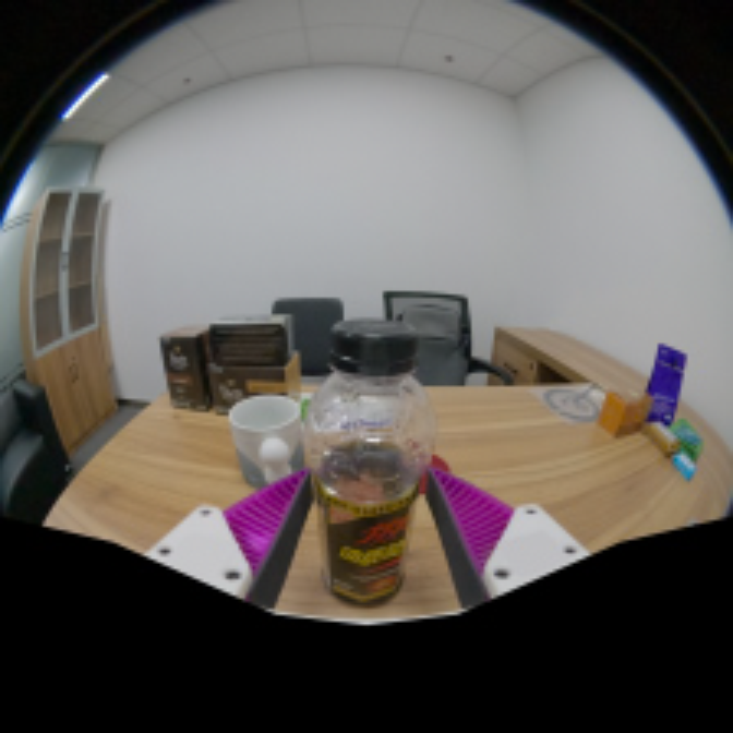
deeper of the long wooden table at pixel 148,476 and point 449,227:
point 449,227
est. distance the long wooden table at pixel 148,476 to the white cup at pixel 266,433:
0.22 meters
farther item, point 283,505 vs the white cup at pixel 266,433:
the white cup at pixel 266,433
